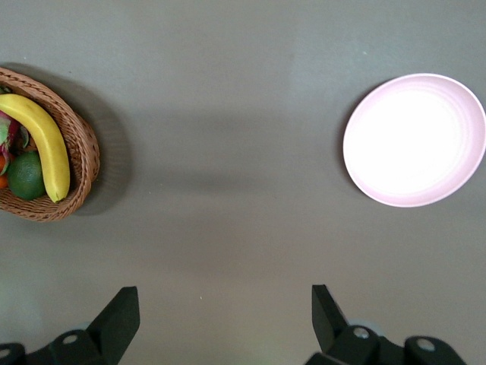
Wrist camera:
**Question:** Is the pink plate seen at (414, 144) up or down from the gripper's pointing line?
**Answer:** Up.

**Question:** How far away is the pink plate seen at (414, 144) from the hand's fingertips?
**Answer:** Approximately 41 cm.

